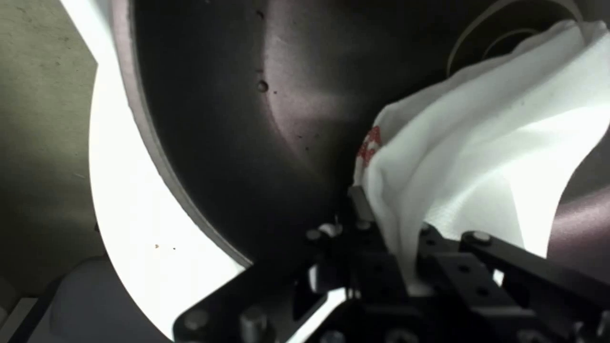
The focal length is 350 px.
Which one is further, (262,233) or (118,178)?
(118,178)

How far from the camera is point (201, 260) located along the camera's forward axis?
0.295 metres

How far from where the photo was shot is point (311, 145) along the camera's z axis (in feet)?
0.657

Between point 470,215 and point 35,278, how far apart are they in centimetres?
224.2

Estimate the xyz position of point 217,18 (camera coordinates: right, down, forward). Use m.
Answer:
(-0.036, -0.063, 0.143)

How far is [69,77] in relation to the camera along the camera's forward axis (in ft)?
3.354

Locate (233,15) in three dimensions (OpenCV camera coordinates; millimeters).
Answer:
(-30, -66, 147)

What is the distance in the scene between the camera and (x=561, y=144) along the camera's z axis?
145mm

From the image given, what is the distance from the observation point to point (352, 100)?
0.591ft

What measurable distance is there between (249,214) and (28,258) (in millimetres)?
1986

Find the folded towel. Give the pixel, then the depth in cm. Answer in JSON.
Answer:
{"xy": [481, 118], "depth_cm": 14.2}

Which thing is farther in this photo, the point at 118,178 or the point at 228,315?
the point at 118,178

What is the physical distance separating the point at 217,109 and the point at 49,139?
130.3 centimetres

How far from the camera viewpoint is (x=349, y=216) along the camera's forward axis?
147mm

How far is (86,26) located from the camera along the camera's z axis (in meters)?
0.144

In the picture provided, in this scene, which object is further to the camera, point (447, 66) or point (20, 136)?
point (20, 136)

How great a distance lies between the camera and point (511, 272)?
11.1 centimetres

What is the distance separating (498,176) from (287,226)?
0.114 metres
